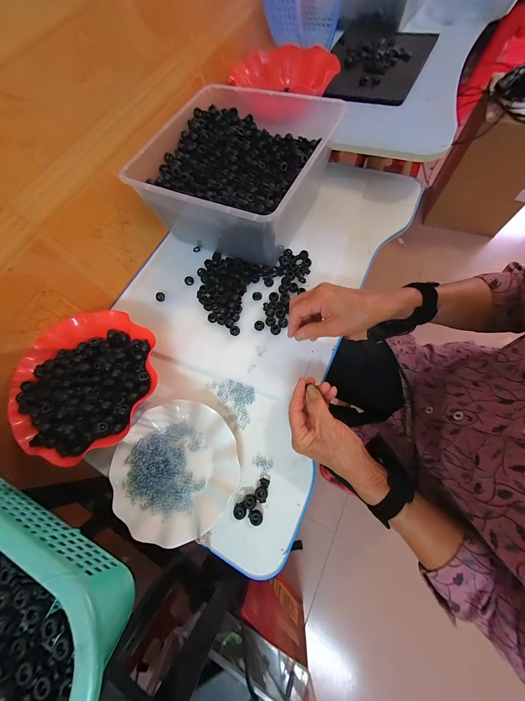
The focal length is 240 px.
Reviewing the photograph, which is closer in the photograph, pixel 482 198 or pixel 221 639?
pixel 221 639

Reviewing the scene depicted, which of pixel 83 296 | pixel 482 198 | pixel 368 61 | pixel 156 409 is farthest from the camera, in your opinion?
pixel 482 198

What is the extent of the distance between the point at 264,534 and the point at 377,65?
1.029 meters

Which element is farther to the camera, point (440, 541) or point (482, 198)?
point (482, 198)

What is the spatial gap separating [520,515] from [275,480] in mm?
252

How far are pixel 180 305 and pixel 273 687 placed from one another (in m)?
0.776

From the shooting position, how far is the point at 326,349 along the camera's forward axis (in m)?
0.409

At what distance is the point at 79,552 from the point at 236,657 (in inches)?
20.73

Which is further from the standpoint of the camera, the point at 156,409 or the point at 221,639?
the point at 221,639

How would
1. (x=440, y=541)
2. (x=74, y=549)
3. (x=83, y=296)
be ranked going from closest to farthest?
(x=74, y=549)
(x=440, y=541)
(x=83, y=296)

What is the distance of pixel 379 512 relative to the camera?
0.285 m

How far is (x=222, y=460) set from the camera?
0.348 meters

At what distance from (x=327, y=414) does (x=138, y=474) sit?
279 mm

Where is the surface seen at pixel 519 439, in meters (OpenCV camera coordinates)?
(0.246, 0.085, 0.229)

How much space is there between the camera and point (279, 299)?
17.06 inches

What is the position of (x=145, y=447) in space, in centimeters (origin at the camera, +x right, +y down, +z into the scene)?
(-17.6, 14.6, 36.1)

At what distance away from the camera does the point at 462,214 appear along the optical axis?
3.658 feet

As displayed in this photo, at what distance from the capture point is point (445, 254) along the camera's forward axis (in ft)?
4.237

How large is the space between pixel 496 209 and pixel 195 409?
1.526m

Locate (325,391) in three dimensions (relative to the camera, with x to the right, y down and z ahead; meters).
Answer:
(0.086, 0.057, 0.330)

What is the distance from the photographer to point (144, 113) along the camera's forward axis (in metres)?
0.440

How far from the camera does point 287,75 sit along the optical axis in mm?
588

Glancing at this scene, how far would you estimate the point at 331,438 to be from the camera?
28.5 centimetres
